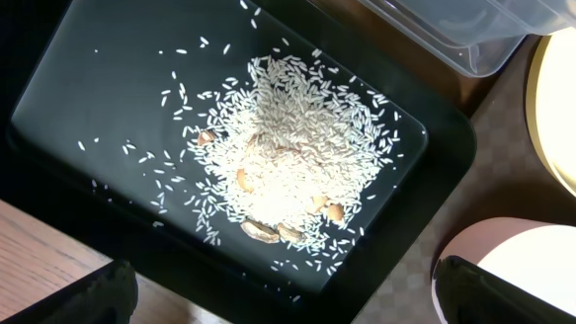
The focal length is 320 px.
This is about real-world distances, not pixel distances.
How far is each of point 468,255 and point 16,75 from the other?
1.027 ft

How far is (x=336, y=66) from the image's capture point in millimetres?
213

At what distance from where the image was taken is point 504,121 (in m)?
0.229

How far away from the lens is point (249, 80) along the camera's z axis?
0.692 feet

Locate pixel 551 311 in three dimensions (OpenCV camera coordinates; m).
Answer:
(0.051, 0.029, 0.062)

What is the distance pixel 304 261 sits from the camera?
9.42 inches

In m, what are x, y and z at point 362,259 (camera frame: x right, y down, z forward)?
(0.053, 0.070, 0.232)

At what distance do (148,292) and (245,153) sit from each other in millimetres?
131

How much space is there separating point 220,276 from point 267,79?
14.2 centimetres

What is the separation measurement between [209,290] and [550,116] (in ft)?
0.872

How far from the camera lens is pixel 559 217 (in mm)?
247

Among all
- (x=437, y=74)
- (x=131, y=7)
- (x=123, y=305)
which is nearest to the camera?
(x=123, y=305)

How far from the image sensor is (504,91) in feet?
0.739

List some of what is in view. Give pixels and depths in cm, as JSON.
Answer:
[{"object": "black tray", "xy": [83, 63], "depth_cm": 20.3}]

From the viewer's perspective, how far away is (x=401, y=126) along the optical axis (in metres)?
0.225

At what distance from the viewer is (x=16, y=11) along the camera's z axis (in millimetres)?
172

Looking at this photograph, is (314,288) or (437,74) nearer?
(437,74)

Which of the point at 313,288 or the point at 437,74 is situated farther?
the point at 313,288
